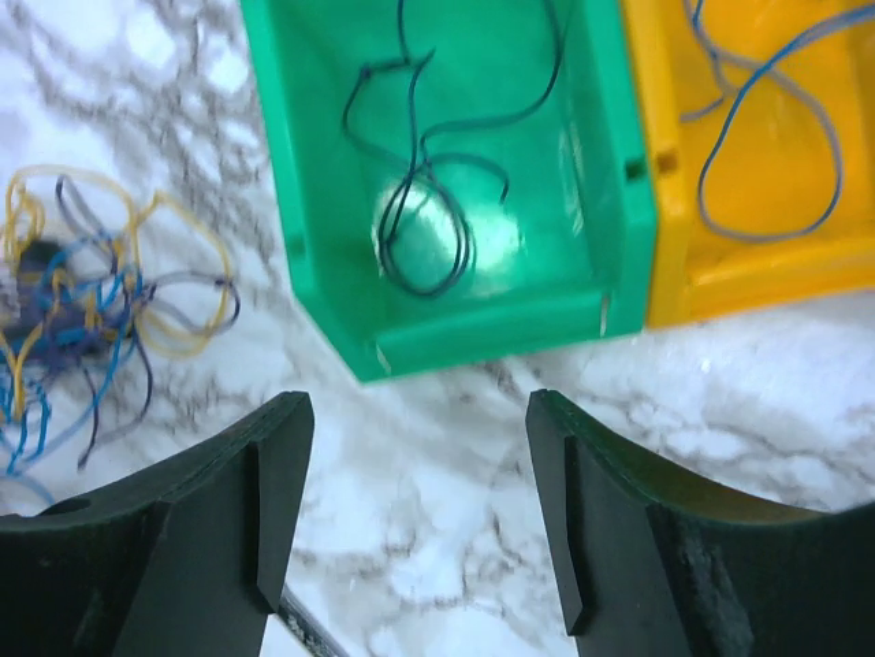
The distance from the gripper fingertips to the green plastic bin seen at (557, 274) is what (centimeters)? Format: JSON
=> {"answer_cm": 12.2}
